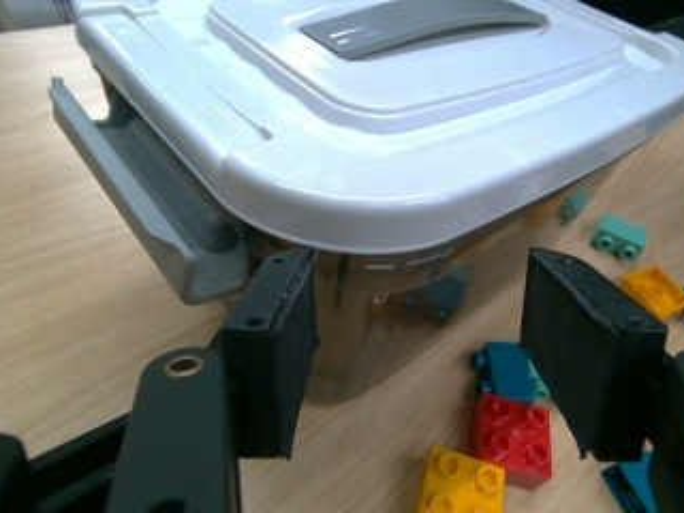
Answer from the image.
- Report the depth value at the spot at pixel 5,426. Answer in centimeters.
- ~19.8 centimeters
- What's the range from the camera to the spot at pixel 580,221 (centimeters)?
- ~33.0 centimeters
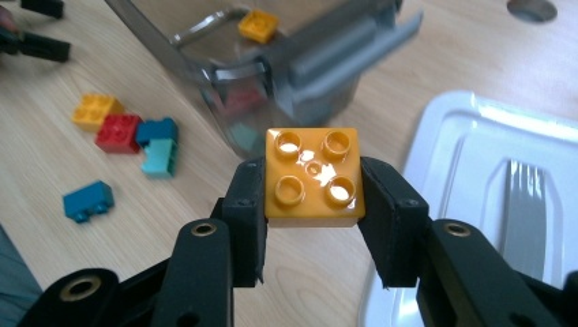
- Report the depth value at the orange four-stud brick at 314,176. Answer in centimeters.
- ~9.1 centimeters
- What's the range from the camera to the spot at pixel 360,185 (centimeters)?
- ~8.8 centimeters
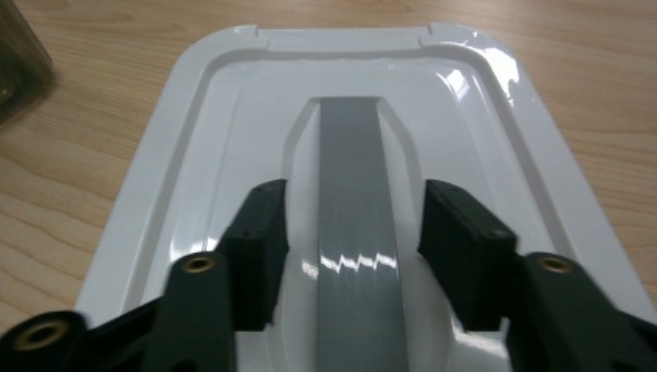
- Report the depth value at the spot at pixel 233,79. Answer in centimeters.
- ~16.7 centimeters
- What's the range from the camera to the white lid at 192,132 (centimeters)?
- ~14.8 centimeters
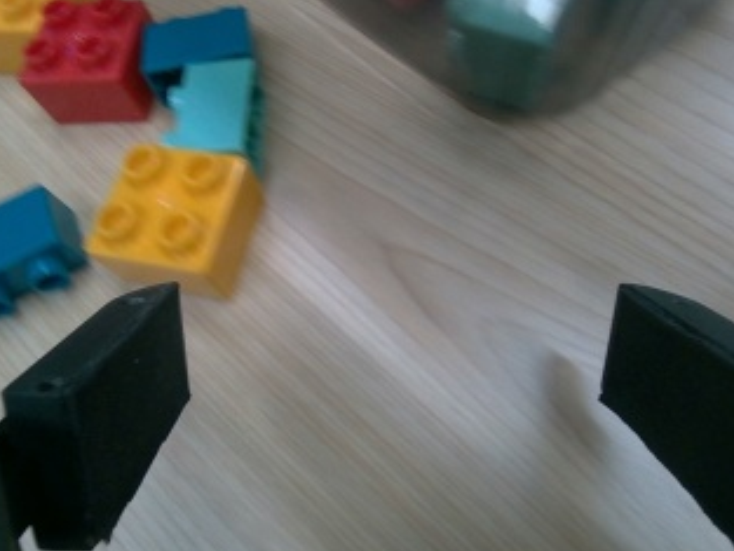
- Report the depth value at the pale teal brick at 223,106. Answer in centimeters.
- ~13.5 centimeters
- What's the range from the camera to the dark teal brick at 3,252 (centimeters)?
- ~12.2 centimeters
